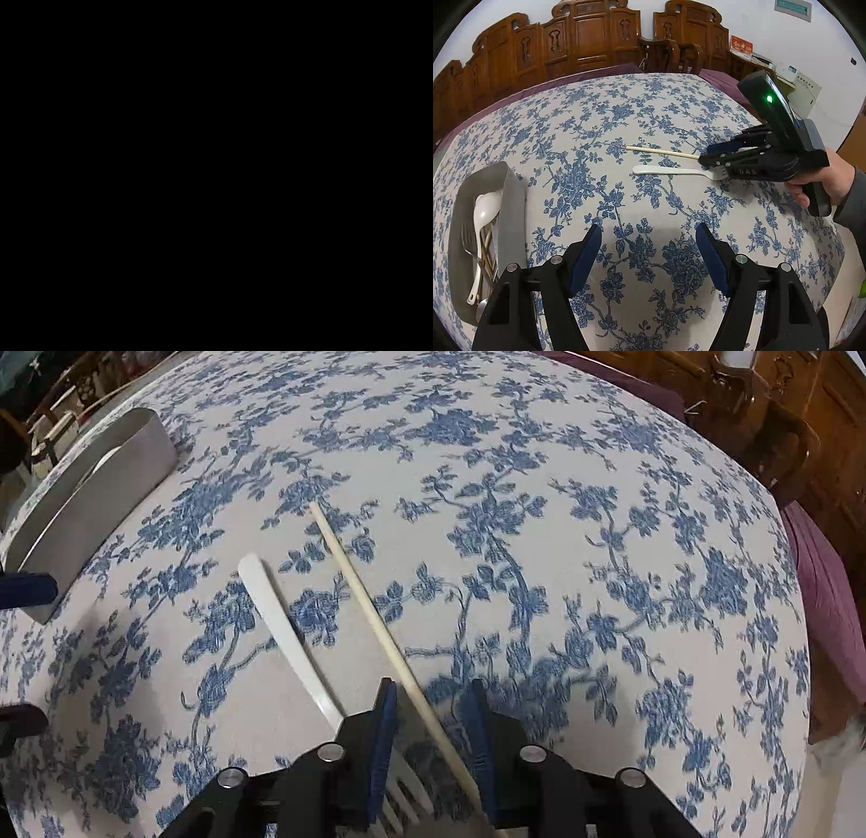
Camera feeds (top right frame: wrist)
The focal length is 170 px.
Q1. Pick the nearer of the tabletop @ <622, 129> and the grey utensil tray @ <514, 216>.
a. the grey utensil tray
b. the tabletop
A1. a

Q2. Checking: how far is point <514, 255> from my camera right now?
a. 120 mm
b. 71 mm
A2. a

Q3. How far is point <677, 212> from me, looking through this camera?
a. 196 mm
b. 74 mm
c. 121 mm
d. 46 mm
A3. a

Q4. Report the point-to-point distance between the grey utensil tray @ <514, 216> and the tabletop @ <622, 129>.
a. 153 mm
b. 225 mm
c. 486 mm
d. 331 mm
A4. b

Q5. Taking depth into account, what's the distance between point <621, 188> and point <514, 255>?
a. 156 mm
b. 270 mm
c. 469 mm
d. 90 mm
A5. a

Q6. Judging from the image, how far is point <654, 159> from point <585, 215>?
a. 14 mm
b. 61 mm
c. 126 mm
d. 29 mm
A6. c

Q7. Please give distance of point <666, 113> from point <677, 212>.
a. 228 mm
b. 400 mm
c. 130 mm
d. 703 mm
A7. a

